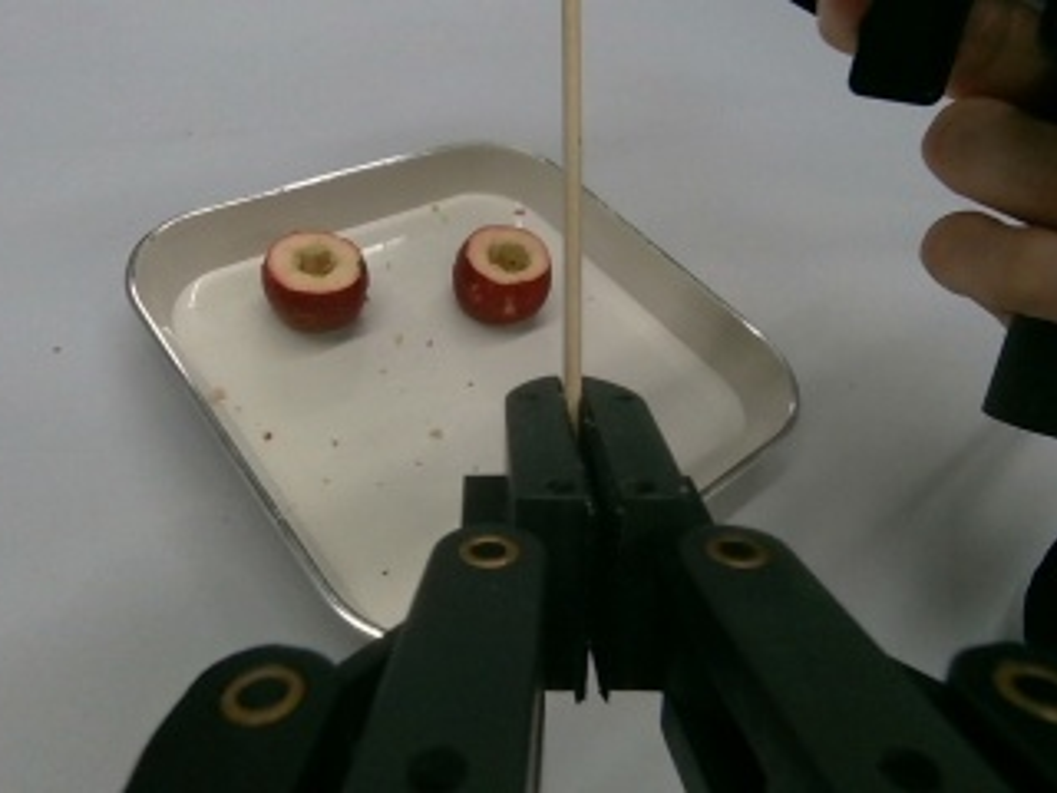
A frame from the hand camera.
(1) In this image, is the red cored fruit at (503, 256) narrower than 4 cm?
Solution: yes
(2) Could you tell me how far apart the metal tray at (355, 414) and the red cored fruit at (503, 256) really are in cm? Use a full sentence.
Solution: A string stretched from the metal tray at (355, 414) to the red cored fruit at (503, 256) would measure 6.9 cm.
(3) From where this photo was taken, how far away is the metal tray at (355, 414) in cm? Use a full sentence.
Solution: The z-distance from the camera to the metal tray at (355, 414) is 19.1 cm.
